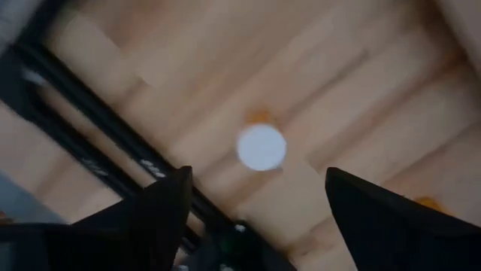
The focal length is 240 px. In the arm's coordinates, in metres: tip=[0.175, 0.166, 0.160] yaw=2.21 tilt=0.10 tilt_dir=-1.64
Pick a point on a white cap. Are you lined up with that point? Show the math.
White cap: pixel (261, 142)
Going straight down, the gripper lands at: (263, 124)
Error right in the picture ≈ -0.003 m
Error up in the picture ≈ -0.017 m
Picture right, in the arm's axes = (cos(yaw), sin(yaw)) = (cos(2.21), sin(2.21)) = (-0.597, 0.803)
Picture up, in the arm's axes = (-sin(yaw), cos(yaw)) = (-0.803, -0.597)
Move = error right × picture right + error up × picture up = -0.003 × (-0.597, 0.803) + (-0.017) × (-0.803, -0.597) = (0.015, 0.008) m
New position = tip + move = (0.175, 0.166) + (0.015, 0.008) = (0.190, 0.174) m
Distance to move = √(0.015² + 0.008²) = 0.017 m
Lined up (within 0.02 m)? 0.017 < 0.02, so yes
